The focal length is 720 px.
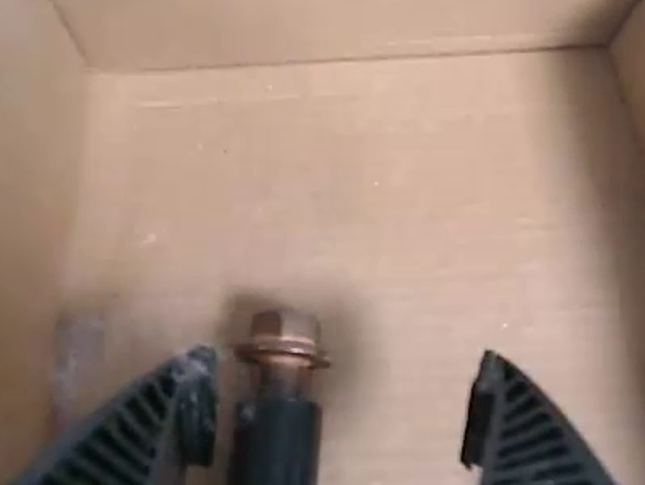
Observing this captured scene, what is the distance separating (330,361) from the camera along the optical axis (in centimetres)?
16.5

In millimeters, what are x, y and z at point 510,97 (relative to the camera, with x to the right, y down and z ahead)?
(48, -37, 190)

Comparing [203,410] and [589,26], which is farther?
[589,26]

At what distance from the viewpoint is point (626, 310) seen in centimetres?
17.1

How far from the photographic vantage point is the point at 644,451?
0.160m

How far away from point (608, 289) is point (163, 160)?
11.2 cm

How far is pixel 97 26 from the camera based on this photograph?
0.557 ft

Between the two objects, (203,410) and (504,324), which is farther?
(504,324)

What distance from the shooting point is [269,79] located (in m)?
0.190

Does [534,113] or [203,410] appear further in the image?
[534,113]

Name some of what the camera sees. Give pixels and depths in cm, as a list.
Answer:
- cardboard box (0,250): 13.5 cm

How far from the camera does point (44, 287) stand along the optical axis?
6.10 inches

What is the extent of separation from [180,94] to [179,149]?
1.6 cm

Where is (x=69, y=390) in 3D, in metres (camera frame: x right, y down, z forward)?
(-0.057, 0.033, 0.160)

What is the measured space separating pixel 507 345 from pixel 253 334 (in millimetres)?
59

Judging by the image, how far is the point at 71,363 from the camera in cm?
16.3

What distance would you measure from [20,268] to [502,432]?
97 millimetres

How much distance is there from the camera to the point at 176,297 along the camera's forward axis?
0.556ft
